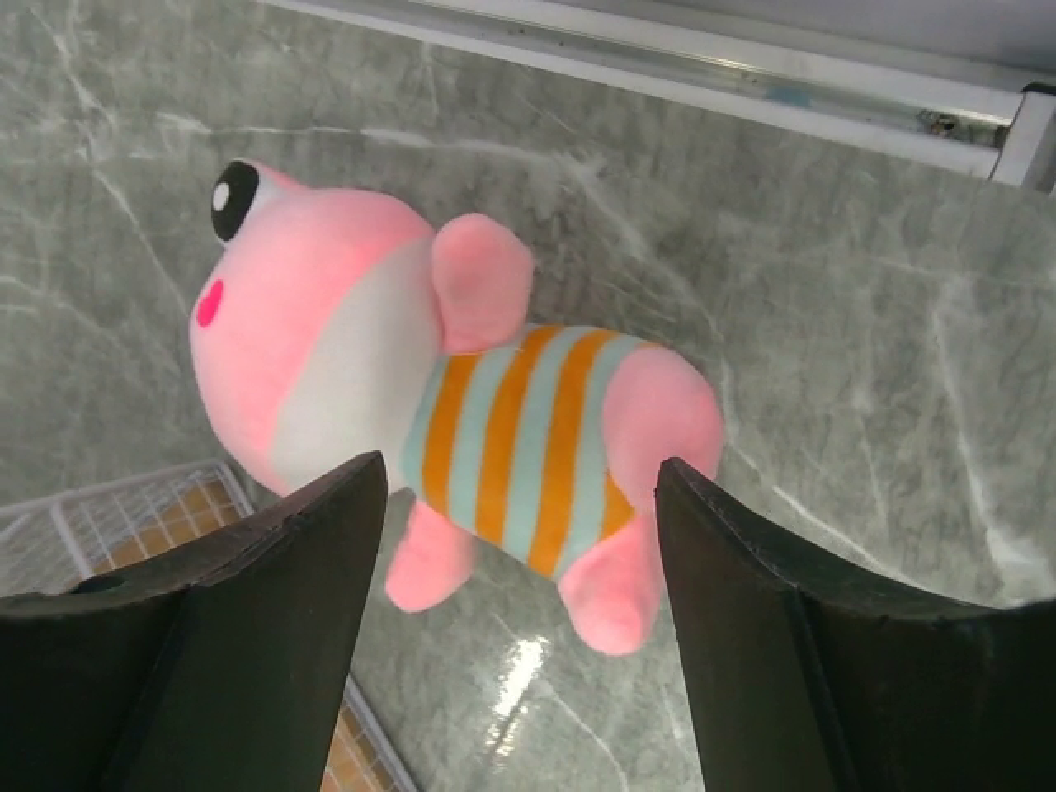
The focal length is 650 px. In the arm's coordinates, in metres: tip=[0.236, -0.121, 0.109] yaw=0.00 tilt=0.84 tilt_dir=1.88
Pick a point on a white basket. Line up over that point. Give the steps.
White basket: pixel (68, 537)
Where the gripper would land: (562, 449)
Error right in the image ≈ -0.173 m
Error up in the image ≈ -0.038 m
Image right, in the arm's axes = (cos(yaw), sin(yaw)) = (cos(0.00), sin(0.00)) = (1.000, 0.000)
Image up, in the arm's axes = (-sin(yaw), cos(yaw)) = (0.000, 1.000)
Move = error right × image right + error up × image up = -0.173 × (1.000, 0.000) + (-0.038) × (0.000, 1.000) = (-0.173, -0.038) m
New position = tip + move = (0.236, -0.121) + (-0.173, -0.038) = (0.063, -0.159) m
Distance to move = √((-0.173)² + (-0.038)²) = 0.177 m
Already lined up (within 0.02 m)? 0.177 ≥ 0.02, so no
